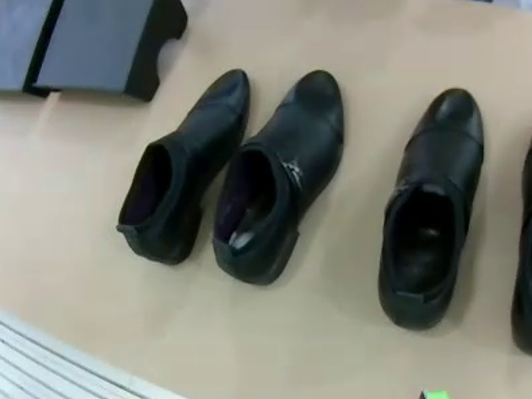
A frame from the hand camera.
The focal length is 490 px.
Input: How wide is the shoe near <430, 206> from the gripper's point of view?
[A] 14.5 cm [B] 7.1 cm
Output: B
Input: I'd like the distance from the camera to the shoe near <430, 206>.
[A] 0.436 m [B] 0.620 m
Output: A
